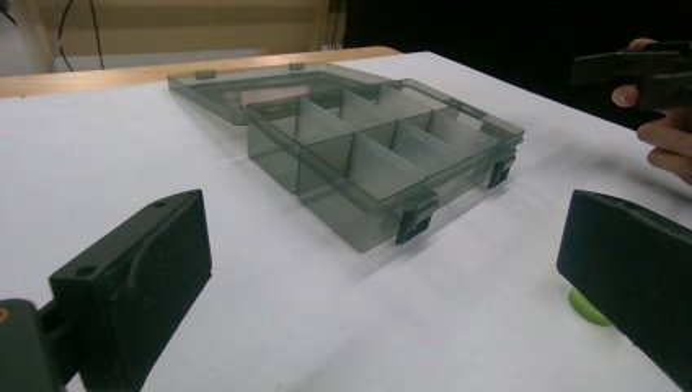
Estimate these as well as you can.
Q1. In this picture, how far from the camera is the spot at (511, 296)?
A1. Close to 204 mm.

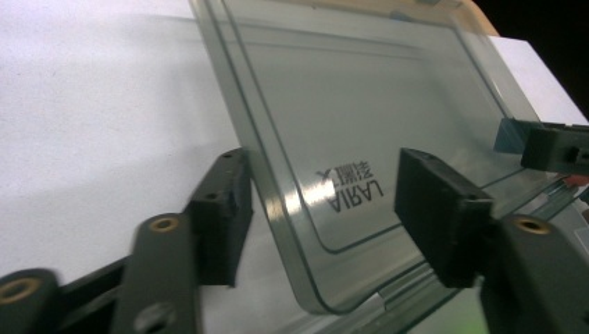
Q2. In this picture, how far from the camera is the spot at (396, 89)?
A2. Close to 195 mm.

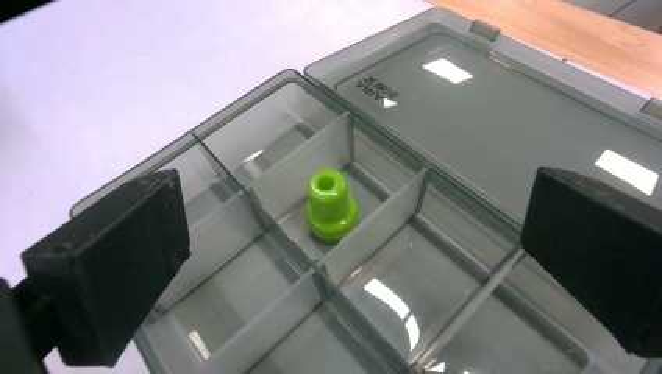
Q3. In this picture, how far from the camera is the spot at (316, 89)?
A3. Close to 182 mm.

